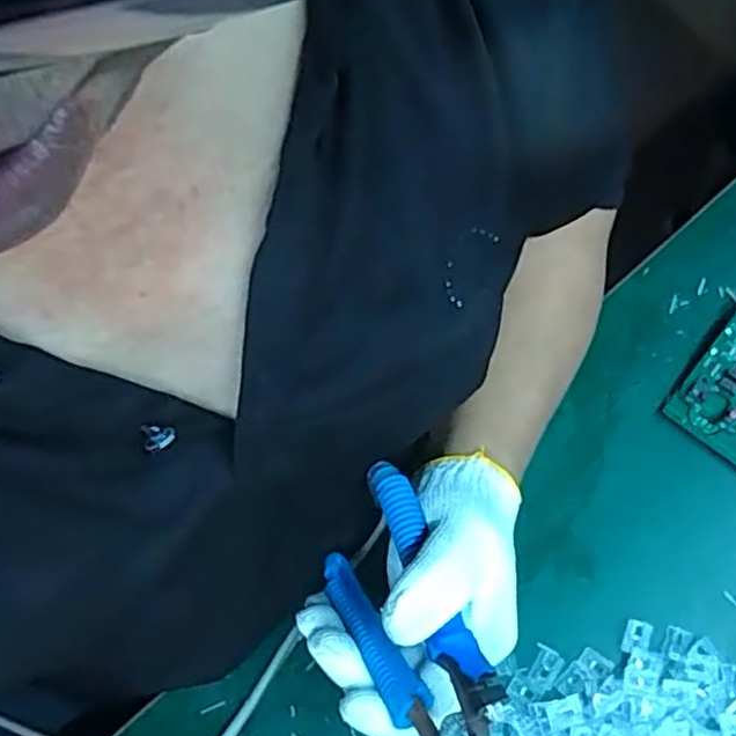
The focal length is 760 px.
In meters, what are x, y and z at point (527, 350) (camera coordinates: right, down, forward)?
(0.092, -0.009, 0.424)

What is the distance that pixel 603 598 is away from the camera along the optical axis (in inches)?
16.72

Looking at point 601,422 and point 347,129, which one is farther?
point 601,422

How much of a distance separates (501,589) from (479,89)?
0.22 metres

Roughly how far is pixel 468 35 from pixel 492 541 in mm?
203

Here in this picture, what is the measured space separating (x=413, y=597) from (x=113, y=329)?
154 mm

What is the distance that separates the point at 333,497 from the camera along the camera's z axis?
36.7 centimetres

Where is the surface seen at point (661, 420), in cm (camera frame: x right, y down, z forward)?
(18.9, 3.4, 46.0)

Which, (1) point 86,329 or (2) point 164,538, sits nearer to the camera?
(1) point 86,329

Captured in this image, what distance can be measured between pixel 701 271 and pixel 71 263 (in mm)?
406

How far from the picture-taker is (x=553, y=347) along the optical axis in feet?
1.43

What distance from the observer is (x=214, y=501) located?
0.990ft

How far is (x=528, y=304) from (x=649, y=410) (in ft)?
0.38

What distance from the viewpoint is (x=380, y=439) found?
1.167 ft

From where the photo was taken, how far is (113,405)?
0.26 meters

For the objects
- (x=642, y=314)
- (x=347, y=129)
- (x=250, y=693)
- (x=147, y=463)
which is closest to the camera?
(x=347, y=129)

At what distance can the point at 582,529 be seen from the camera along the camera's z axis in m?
0.44

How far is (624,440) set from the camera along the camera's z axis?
46.1cm

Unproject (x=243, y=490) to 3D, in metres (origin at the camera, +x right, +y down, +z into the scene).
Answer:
(-0.047, 0.050, 0.306)

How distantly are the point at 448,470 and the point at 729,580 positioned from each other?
0.20m

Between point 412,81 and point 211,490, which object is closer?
point 412,81

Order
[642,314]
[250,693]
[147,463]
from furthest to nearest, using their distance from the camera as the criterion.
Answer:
[642,314]
[250,693]
[147,463]

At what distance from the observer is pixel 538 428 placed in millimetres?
430
